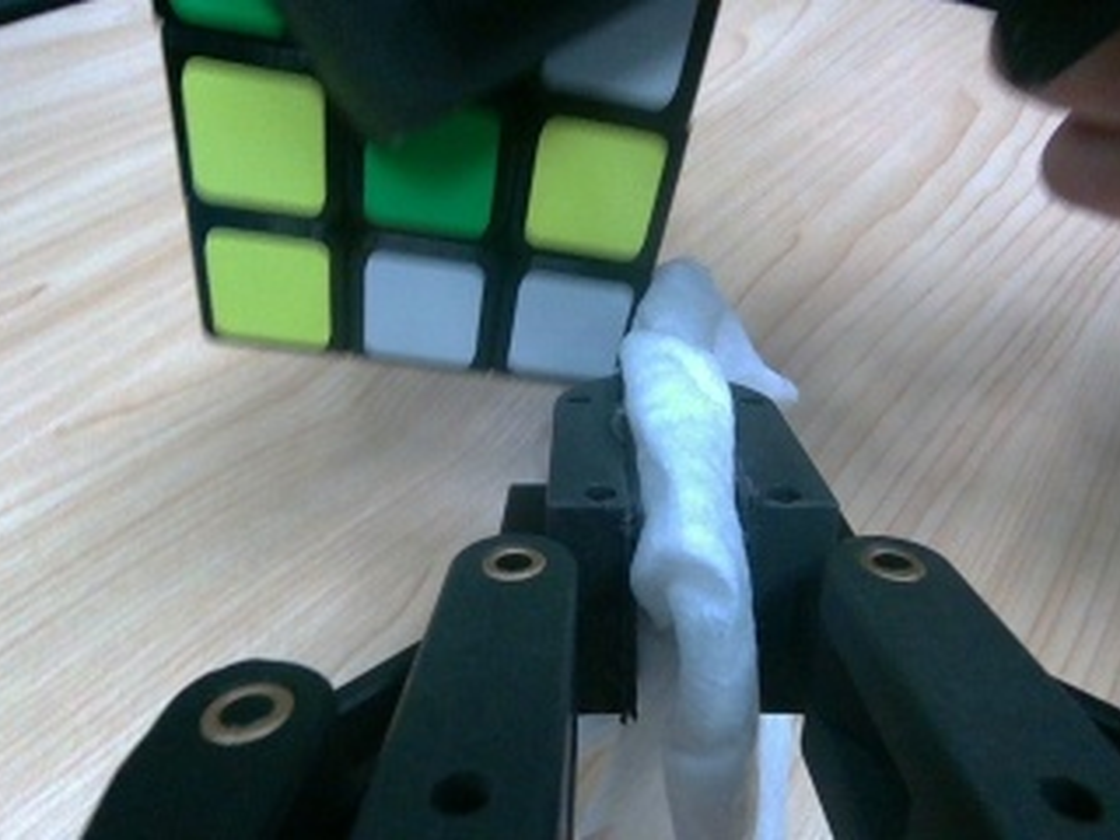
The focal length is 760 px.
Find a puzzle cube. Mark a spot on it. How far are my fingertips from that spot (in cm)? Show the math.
Where the fingertips would meet: pixel (655, 434), depth ≈ 11.2 cm
Puzzle cube: pixel (446, 246), depth ≈ 9.0 cm
Ahead = object depth - fingertip depth = 9.0 - 11.2 = -2.2 cm
Right of the fingertips ≈ -2.7 cm
Down from the fingertips ≈ -2.3 cm
Straight-line distance = √(ahead² + right² + down²) = √((-2.2)² + (-2.7)² + (-2.3)²) = 4.2 cm
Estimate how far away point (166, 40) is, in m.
0.07
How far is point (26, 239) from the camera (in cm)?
23.2
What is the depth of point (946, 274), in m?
0.23
